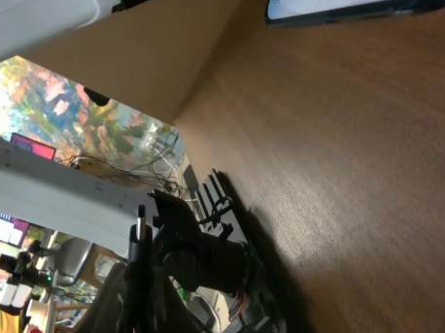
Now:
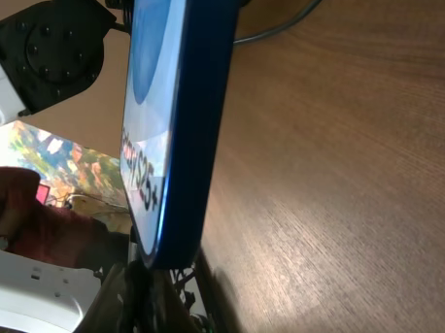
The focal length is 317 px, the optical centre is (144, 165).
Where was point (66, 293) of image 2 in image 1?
[127, 205]
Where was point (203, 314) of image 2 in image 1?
[243, 240]
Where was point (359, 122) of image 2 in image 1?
[419, 50]
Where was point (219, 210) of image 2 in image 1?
[253, 150]
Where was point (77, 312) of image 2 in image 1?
[136, 221]
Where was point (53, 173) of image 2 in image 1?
[59, 135]
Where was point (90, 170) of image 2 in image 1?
[96, 133]
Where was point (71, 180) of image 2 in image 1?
[77, 142]
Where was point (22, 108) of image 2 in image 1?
[118, 1]
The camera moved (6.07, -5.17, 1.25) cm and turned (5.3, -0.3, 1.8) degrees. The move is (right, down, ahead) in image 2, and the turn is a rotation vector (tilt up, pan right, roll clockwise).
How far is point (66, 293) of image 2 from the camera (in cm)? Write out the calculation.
Match in image 1: (127, 205)
Lens distortion: small
With the camera's turn undone = (127, 205) rotated by (-5.3, 0.3, -1.8) degrees = (130, 236)
Parallax in x = 130 - 66 = 64 px
Pixels from centre = 130 - 144 = -14 px
Depth = (focal length · move right - pixels from centre · move ahead) / parallax = (317 · 6.07 - (-14) · 1.25) / 64 = (1924.19 - (-17.5)) / 64 = 1941.69 / 64 = 30.3 cm
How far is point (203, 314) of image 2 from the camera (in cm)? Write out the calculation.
Match in image 1: (243, 240)
Lens distortion: small
With the camera's turn undone = (243, 240) rotated by (-5.3, 0.3, -1.8) degrees = (250, 269)
Parallax in x = 250 - 203 = 47 px
Pixels from centre = 250 - 144 = 106 px
Depth = (focal length · move right - pixels from centre · move ahead) / parallax = (317 · 6.07 - 106 · 1.25) / 47 = (1924.19 - 132.5) / 47 = 1791.69 / 47 = 38.1 cm
